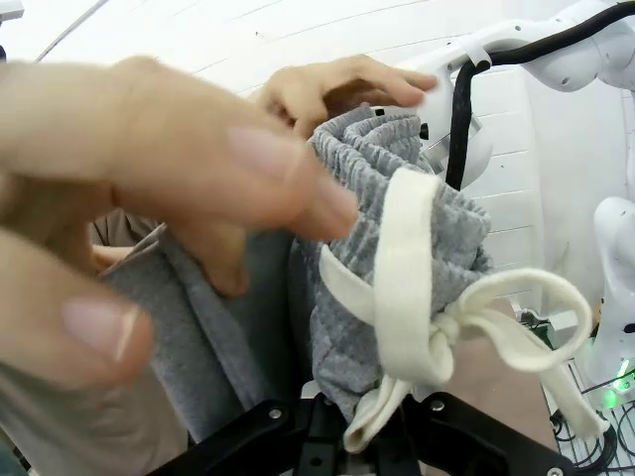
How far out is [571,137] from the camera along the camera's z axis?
1328mm

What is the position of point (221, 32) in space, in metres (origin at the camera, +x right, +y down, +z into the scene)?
(-0.497, -1.092, 1.597)

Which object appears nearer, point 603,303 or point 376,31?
point 603,303

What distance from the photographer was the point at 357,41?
1499 mm

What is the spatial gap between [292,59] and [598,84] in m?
1.50

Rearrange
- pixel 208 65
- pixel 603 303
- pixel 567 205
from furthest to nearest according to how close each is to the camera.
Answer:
pixel 208 65 > pixel 567 205 > pixel 603 303

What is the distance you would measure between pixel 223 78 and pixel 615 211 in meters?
1.77

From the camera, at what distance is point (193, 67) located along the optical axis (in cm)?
169.6

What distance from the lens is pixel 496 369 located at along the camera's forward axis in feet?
1.95

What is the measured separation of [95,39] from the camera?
170.4 cm

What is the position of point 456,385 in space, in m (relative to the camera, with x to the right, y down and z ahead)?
(0.258, 0.264, 0.594)

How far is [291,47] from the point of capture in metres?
1.57

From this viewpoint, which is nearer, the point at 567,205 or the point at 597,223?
the point at 597,223

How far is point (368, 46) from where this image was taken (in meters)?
1.50

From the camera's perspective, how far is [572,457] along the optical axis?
1.498 feet

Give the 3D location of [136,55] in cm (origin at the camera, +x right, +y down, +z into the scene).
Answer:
(-106.2, -110.1, 171.6)

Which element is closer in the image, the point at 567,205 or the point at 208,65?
the point at 567,205

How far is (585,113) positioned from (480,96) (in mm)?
543

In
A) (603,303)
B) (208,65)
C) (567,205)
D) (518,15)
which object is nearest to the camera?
(603,303)

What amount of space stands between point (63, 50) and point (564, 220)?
3.23m

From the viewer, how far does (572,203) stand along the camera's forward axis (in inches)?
56.73

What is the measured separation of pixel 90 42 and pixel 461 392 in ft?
8.49

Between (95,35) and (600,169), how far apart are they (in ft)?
9.73
